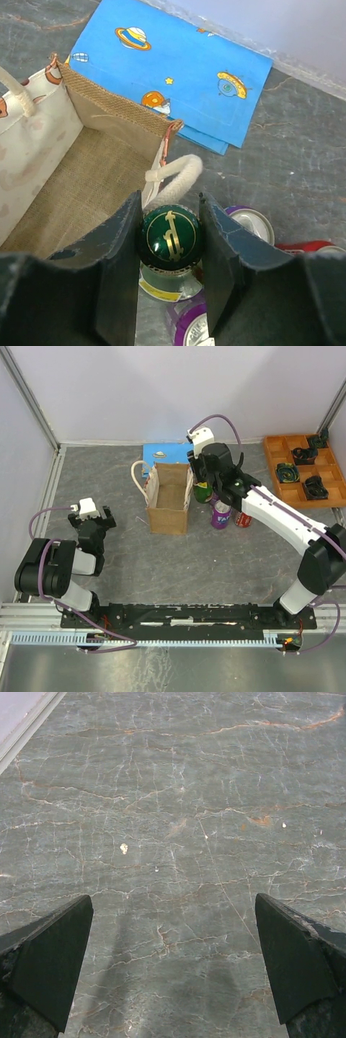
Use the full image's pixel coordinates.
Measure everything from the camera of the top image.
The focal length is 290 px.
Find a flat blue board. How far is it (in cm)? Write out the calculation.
Pixel: (176, 73)
Opposite edges: (81, 34), (254, 110)
Apparent span = √((254 − 81)² + (110 − 34)²) = 189 px
True span ≈ 28.4 cm
Distance = focal length × true span / apparent span = 290 × 28.4 / 189 = 43.6 cm
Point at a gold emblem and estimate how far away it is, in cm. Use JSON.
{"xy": [173, 237], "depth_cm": 9.0}
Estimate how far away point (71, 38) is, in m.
0.441
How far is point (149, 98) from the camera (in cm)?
41.7
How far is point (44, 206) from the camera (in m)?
0.368
